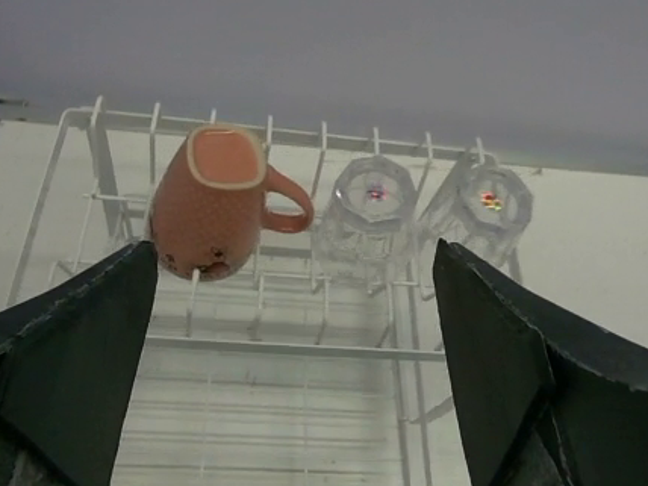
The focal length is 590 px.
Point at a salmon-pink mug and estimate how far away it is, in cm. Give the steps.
Pixel: (211, 212)
Endpoints: (172, 161), (253, 249)
Size in the image = √((253 - 172)² + (249 - 161)²) = 120 px
Actual size ≈ 7.0 cm
Depth = focal length × actual size / size in the image = 590 × 7.0 / 120 = 34.4 cm
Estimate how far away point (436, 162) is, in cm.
74.7
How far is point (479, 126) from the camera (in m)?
0.753
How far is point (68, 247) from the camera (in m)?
0.610
